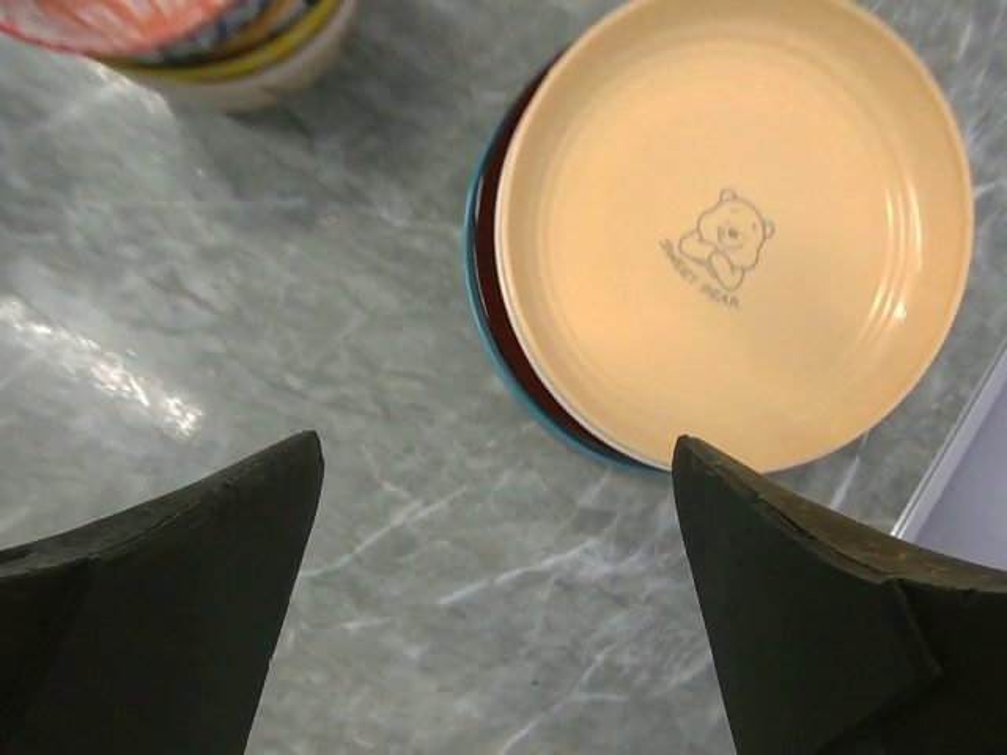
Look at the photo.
Which border of the image, left or right, is nearer to the bear drawing? Answer: right
Would swinging the camera left bring the plate @ (735, 205) closer to the middle of the image? Answer: no
